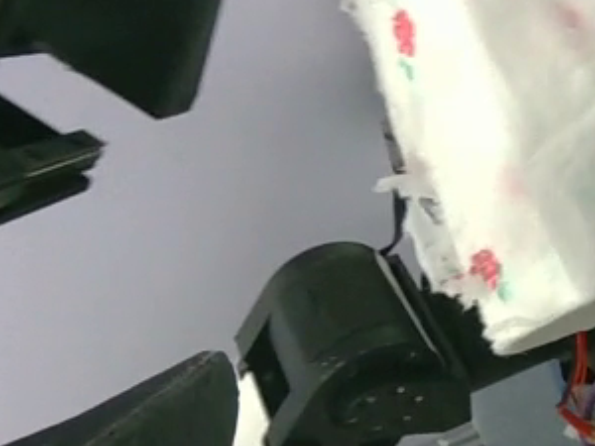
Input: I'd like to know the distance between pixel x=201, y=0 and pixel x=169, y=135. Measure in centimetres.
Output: 36.9 centimeters
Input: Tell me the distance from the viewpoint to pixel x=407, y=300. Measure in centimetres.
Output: 38.4 centimeters
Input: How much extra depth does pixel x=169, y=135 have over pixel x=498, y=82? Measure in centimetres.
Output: 49.5 centimeters
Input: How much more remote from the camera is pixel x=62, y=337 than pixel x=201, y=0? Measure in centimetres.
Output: 38.9 centimeters
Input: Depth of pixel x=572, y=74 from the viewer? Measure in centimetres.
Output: 14.1 centimeters
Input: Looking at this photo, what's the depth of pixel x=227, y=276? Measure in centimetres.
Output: 67.7 centimeters
